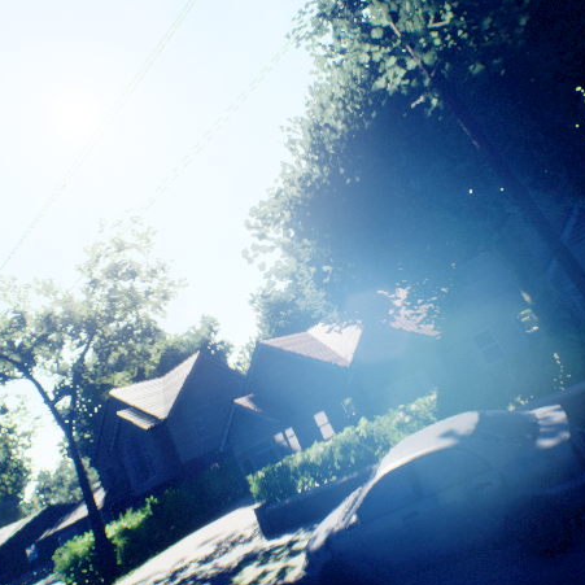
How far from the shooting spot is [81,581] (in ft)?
64.7

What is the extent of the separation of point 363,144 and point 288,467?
981 centimetres

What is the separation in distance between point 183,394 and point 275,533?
2202cm

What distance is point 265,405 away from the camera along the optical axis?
24.8m

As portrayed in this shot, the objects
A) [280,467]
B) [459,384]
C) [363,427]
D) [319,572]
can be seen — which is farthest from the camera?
[280,467]

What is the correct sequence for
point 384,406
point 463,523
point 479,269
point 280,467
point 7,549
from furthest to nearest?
point 7,549 > point 384,406 > point 479,269 > point 280,467 > point 463,523

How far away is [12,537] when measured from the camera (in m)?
47.6

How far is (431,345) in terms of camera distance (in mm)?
18924

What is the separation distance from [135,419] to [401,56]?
30086mm

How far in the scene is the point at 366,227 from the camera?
9795 millimetres

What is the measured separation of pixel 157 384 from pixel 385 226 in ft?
106

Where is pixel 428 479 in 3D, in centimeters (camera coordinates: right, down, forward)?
(194, 264, 588)

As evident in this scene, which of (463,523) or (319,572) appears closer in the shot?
(463,523)

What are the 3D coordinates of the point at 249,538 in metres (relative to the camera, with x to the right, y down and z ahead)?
(-1.39, 8.23, 14.25)

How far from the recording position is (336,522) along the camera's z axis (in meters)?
6.80

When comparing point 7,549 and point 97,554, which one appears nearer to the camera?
point 97,554

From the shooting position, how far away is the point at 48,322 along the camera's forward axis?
23.9 m

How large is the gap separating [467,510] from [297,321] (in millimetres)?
58997

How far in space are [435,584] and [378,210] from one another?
6.72 m

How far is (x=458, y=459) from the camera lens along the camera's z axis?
5.71 metres

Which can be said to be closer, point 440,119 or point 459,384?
point 440,119

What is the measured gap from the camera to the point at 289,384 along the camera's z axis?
2479 cm

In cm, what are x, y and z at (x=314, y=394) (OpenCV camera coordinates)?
(132, 580, 2385)
